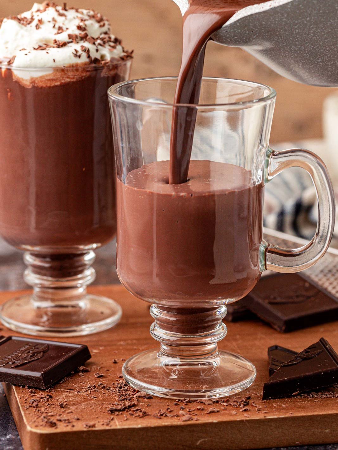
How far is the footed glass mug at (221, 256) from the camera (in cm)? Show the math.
Endpoints: (221, 79), (221, 397)
Actual size ~ 15.8 cm
Size in pixels = 397 - 79 = 318 px
Focal length ~ 1930 px
Depth = focal length * actual size / size in pixels = 1930 * 15.8 / 318 = 95.9 cm
